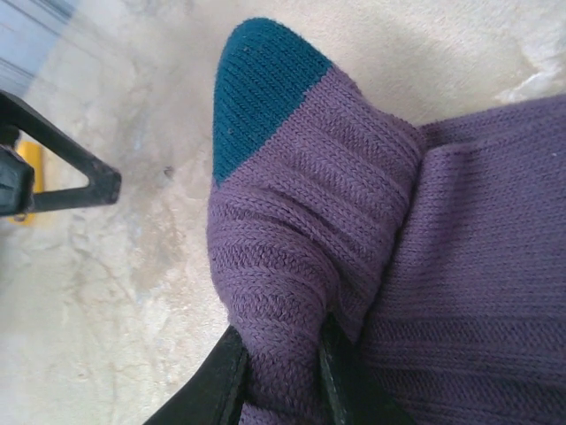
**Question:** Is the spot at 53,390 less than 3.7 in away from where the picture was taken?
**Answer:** nope

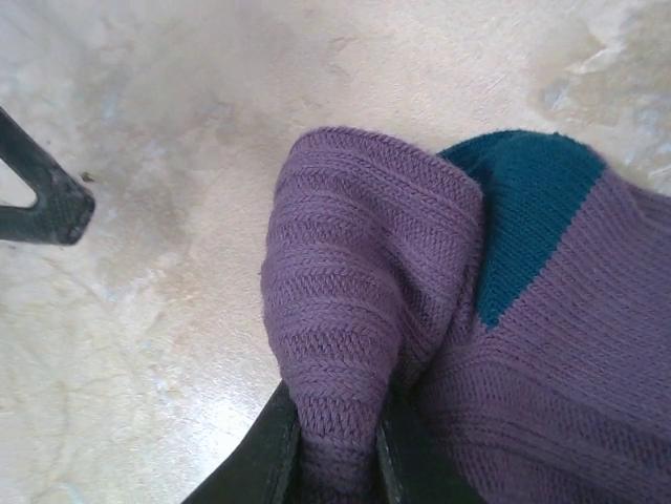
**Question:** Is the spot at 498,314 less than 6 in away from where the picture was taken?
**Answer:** yep

